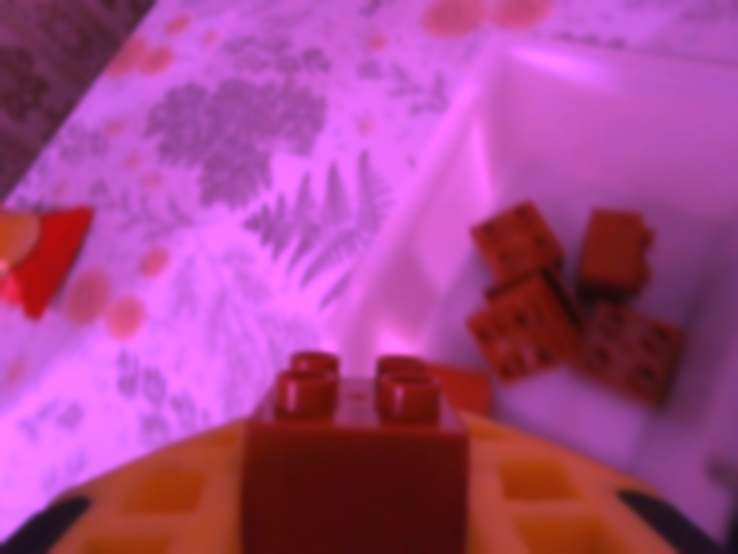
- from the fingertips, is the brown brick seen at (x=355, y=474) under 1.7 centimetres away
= no
